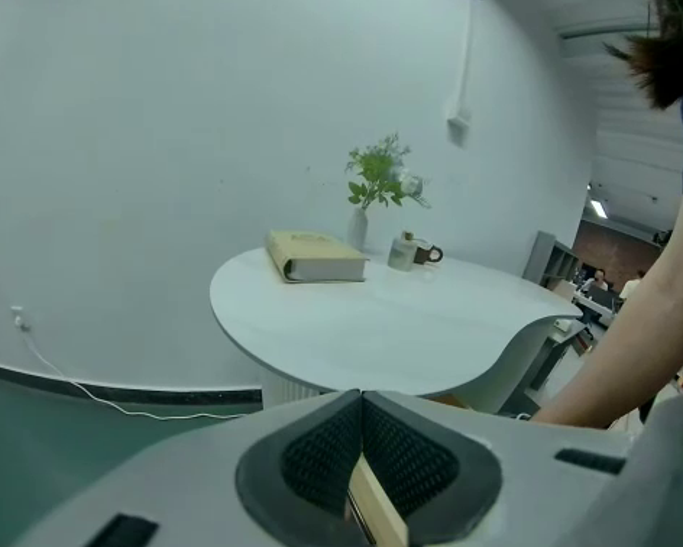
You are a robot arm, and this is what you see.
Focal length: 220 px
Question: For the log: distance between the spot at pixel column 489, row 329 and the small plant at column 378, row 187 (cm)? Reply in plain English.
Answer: As the crow flies, the spot at pixel column 489, row 329 to the small plant at column 378, row 187 is 41.5 centimetres.

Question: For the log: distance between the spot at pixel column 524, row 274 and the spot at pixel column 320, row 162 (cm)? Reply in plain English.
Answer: As the crow flies, the spot at pixel column 524, row 274 to the spot at pixel column 320, row 162 is 151.6 centimetres.

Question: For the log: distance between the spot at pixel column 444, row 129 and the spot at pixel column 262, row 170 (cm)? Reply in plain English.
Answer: As the crow flies, the spot at pixel column 444, row 129 to the spot at pixel column 262, row 170 is 67.9 centimetres.

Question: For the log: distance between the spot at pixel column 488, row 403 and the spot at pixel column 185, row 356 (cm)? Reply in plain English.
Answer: As the crow flies, the spot at pixel column 488, row 403 to the spot at pixel column 185, row 356 is 125.0 centimetres.

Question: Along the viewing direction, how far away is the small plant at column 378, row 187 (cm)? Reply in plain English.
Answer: The camera is separated from the small plant at column 378, row 187 by 53.7 centimetres.

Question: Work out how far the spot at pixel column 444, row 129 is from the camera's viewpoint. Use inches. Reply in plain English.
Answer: The estimated depth of the spot at pixel column 444, row 129 from the camera is 27.9 inches.

